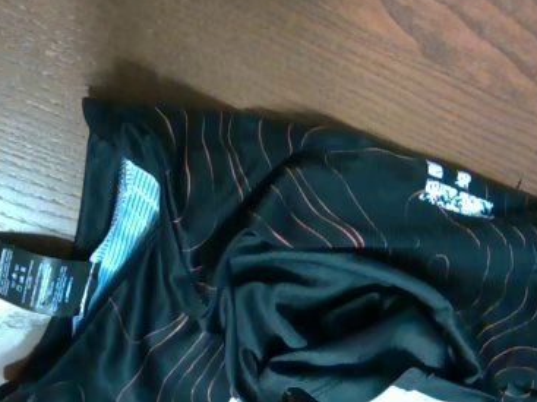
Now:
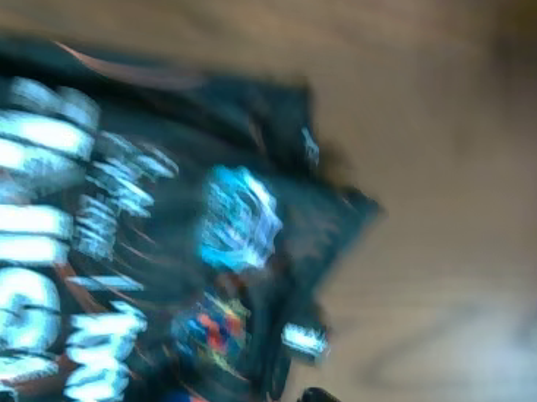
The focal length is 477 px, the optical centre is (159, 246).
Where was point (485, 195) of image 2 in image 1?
out of view
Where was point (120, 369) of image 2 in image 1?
hidden
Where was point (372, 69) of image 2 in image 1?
out of view
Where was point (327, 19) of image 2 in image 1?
out of view
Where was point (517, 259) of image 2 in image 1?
out of view
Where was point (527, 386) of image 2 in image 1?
out of view
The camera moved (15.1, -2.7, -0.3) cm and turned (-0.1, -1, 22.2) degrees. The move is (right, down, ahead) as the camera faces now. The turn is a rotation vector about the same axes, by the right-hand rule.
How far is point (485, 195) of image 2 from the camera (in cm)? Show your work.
In image 1: out of view, so can't triangulate
Depth by eye ≈ 32.8 cm
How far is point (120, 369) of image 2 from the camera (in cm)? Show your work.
In image 1: hidden, so can't triangulate
Depth by eye ≈ 28.9 cm
